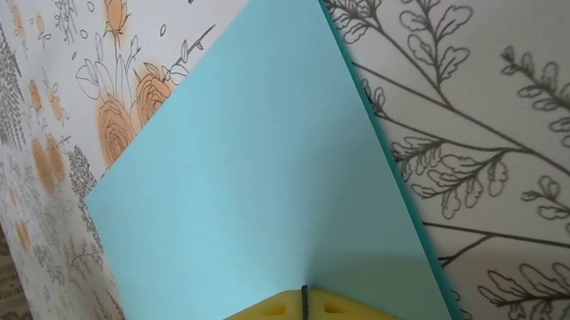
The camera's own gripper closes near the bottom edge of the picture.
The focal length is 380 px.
Sideways and up-down adjustment to point the claw at the teal paper located at (254, 191)?
1.3 cm to the left and 2.4 cm up, roughly.
How far does the TCP still need to travel forward to reach the level of the teal paper located at (254, 191)?
That'd be 1.6 cm.
